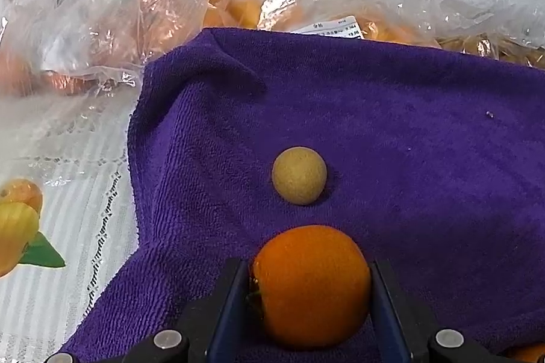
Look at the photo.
After applying np.flipud to the image, which would appear higher, the small tan round fruit at (x=298, y=168) or the orange fruit at (x=311, y=274)?

The orange fruit

Stitching this image onto the right end of a panorama, would the purple towel at (x=445, y=152) sit nearer the stitch line than the far edge?

No

